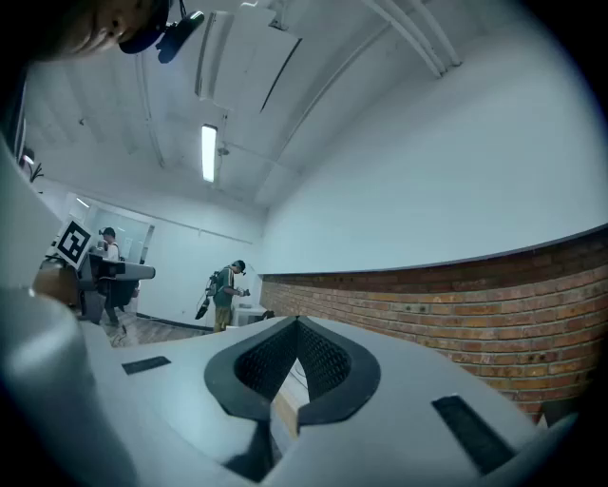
Between pixel x=387, y=306 and pixel x=184, y=278, the one that comes first in depth is pixel x=387, y=306.
Checking pixel x=215, y=303 against pixel x=225, y=128, the one with less depth is pixel x=225, y=128.
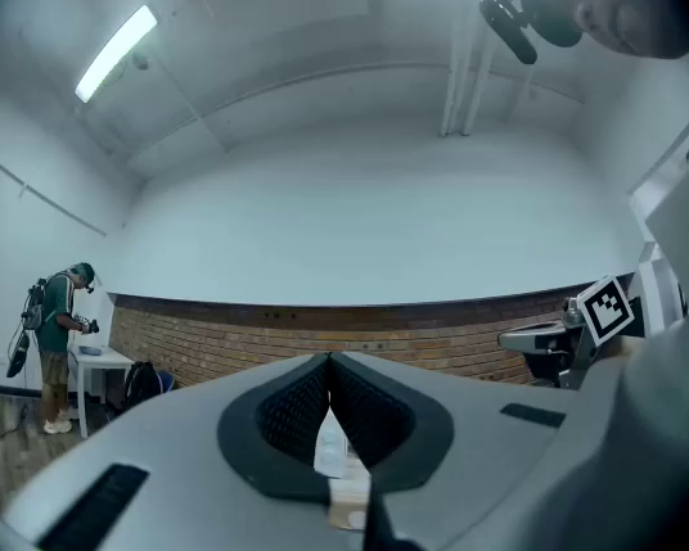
Between pixel x=395, y=343 and pixel x=485, y=150, the one that comes first in depth is pixel x=395, y=343.
Checking pixel x=343, y=314 against pixel x=304, y=150, the one with less depth is pixel x=343, y=314.
